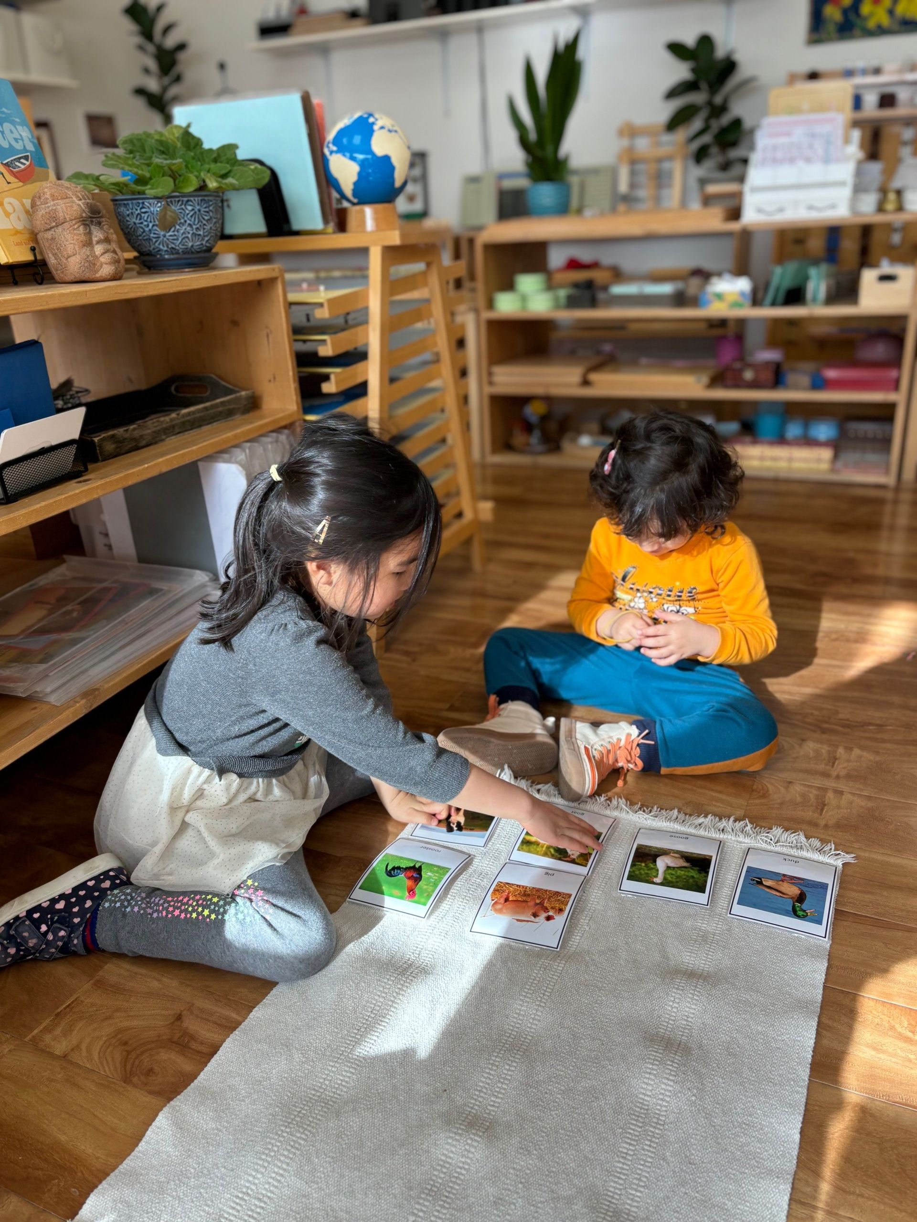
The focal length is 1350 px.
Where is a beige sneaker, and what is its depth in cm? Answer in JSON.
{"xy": [506, 740], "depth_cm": 183.8}
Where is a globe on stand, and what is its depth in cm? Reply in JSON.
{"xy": [368, 169], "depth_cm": 208.5}
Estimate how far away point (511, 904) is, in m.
1.594
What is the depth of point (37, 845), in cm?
176.5
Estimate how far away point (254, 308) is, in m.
2.015
